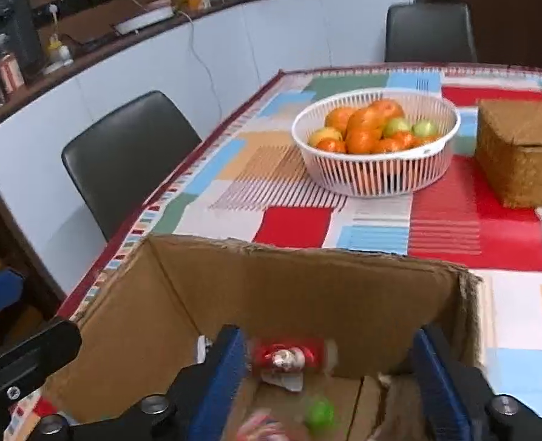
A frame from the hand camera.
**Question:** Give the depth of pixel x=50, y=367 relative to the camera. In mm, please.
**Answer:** About 114 mm

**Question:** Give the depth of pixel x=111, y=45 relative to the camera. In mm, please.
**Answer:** About 1143 mm

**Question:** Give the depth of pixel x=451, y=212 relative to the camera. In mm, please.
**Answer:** About 436 mm

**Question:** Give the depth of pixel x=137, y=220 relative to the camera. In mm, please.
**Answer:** About 586 mm

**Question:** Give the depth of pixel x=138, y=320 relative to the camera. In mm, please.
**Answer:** About 269 mm

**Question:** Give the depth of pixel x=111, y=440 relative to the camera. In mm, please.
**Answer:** About 72 mm

